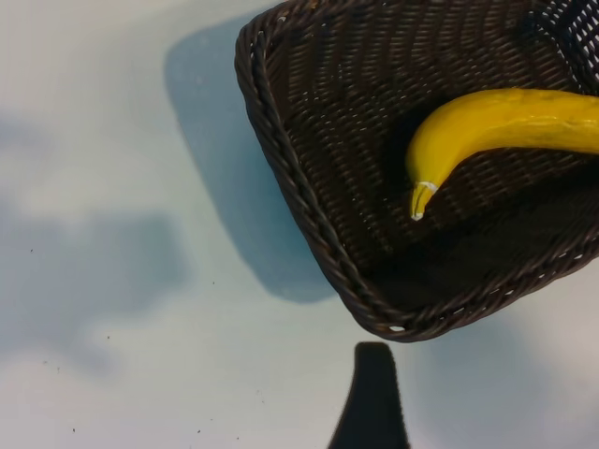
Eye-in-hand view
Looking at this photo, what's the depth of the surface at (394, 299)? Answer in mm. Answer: It's roughly 271 mm from the lens.
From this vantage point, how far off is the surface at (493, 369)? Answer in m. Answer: Maybe 0.350 m.
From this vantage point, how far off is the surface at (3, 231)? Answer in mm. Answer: 314 mm from the camera.
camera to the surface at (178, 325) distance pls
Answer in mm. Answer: About 318 mm from the camera.
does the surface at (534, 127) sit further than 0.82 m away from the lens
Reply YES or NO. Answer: NO.
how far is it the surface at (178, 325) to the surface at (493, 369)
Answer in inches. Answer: Just about 8.8 in.
